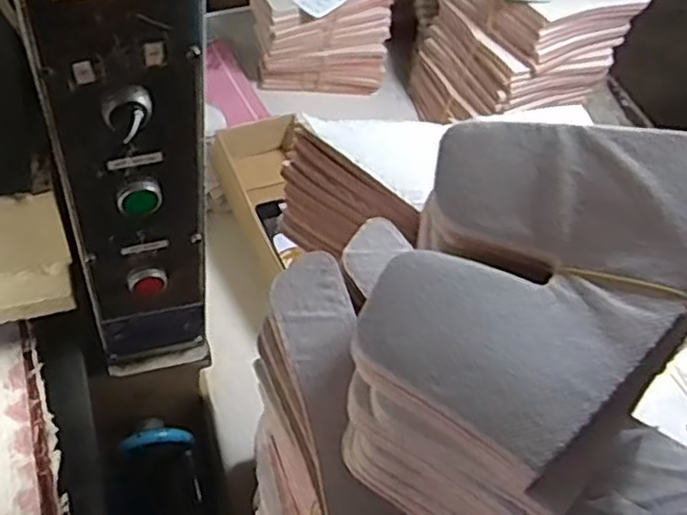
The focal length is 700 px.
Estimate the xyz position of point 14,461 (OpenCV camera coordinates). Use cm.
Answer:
(-26.1, 16.4, 52.3)

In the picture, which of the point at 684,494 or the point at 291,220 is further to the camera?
the point at 291,220

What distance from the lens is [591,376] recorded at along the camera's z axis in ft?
0.738

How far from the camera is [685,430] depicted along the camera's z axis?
48.7 cm

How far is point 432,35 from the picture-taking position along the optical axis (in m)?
1.009

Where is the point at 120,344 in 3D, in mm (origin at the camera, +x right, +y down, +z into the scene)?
(-205, 81, 623)

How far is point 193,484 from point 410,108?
0.652 metres

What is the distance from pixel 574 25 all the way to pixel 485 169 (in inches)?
25.82

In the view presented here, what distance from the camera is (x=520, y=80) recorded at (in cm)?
89.1

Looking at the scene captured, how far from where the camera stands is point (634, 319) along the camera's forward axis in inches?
9.47

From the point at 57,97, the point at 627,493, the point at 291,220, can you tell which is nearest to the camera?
the point at 627,493

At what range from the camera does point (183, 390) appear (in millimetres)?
749

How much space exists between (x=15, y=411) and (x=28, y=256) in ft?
0.432

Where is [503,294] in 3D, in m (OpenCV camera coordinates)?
(0.050, 0.012, 0.240)

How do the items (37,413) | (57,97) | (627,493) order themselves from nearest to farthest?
(627,493)
(57,97)
(37,413)

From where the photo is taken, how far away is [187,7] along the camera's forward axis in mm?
364

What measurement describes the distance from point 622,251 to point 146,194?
300mm

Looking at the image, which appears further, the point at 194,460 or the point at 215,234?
the point at 215,234

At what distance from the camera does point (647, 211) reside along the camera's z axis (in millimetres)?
264

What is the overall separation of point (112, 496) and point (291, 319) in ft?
1.662

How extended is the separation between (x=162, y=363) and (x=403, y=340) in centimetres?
48.5

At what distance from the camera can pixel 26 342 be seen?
0.585 meters

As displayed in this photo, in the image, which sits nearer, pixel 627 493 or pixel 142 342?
pixel 627 493
